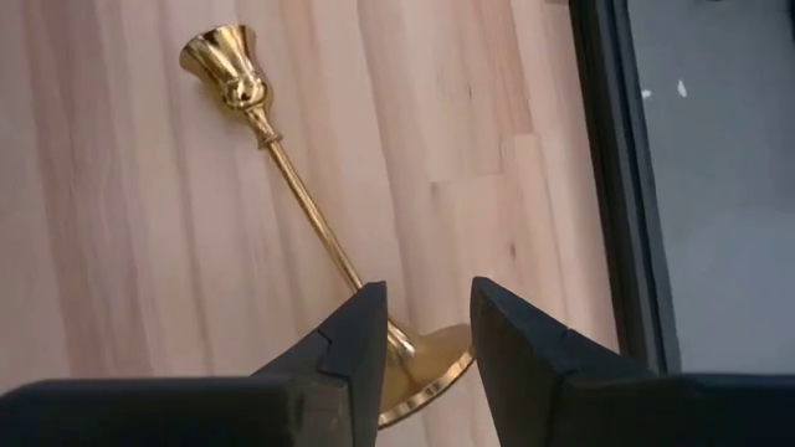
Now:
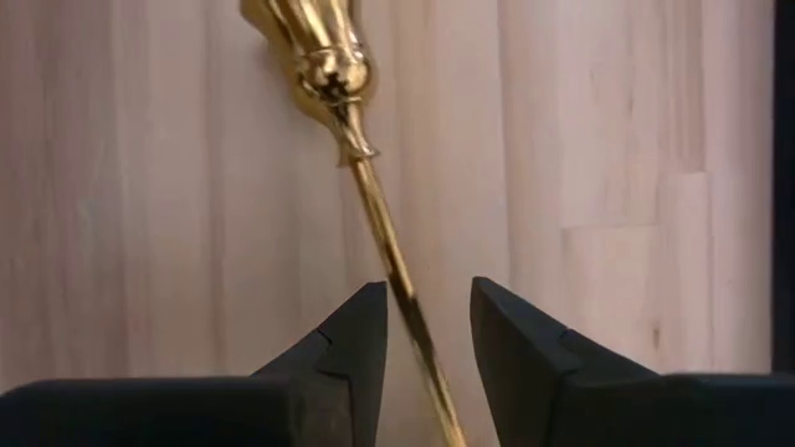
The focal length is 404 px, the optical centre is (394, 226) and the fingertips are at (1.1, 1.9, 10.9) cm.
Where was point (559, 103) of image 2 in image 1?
[415, 97]
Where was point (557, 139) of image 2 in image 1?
[417, 122]
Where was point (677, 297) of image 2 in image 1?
[525, 220]
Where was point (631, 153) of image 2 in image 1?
[475, 126]
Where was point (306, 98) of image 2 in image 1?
[229, 110]
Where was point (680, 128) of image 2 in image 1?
[510, 105]
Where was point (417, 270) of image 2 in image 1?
[327, 217]
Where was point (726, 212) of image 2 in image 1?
[555, 159]
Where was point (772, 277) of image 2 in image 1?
[597, 198]
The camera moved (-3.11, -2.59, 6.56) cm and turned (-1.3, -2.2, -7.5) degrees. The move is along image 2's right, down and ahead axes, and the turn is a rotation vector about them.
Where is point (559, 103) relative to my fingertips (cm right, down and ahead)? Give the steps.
Same point in image 1: (415, 97)
Lens distortion: small
Corrected for the turn = (415, 97) rotated by (1.3, 2.2, 7.5) degrees = (448, 91)
Shift in x = 448 - 559 = -111 px
Pixels from centre = 448 - 394 = 54 px
Depth = (focal length * move right - pixels from centre * move ahead) / shift = (404 * (-3.11) - 54 * 6.56) / (-111) = (-1256.44 - 354.24) / (-111) = -1610.68 / (-111) = 14.5 cm
Right of the camera = (x - centre x) * depth / focal length = (559 - 394) * 14.5 / 404 = 5.9 cm
Down from the camera = (y - centre y) * depth / focal length = (103 - 226) * 14.5 / 404 = -4.4 cm
From the fingertips = (right, down, depth) - fingertips = (5.9, -4.4, 14.5) - (1.1, 1.9, 10.9) = (4.8, -6.3, 3.6) cm
Is that point where the fingertips would close? no
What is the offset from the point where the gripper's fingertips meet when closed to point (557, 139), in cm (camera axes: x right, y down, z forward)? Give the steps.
Same point in image 1: (417, 122)
Lens distortion: small
Corrected for the turn = (417, 122) rotated by (1.3, 2.2, 7.5) degrees = (447, 117)
Shift in x = 447 - 557 = -110 px
Pixels from centre = 447 - 394 = 53 px
Depth = (focal length * move right - pixels from centre * move ahead) / shift = (404 * (-3.11) - 53 * 6.56) / (-110) = (-1256.44 - 347.68) / (-110) = -1604.12 / (-110) = 14.6 cm
Right of the camera = (x - centre x) * depth / focal length = (557 - 394) * 14.6 / 404 = 5.9 cm
Down from the camera = (y - centre y) * depth / focal length = (139 - 226) * 14.6 / 404 = -3.1 cm
From the fingertips = (right, down, depth) - fingertips = (5.9, -3.1, 14.6) - (1.1, 1.9, 10.9) = (4.8, -5.0, 3.7) cm
Is that point where the fingertips would close? no
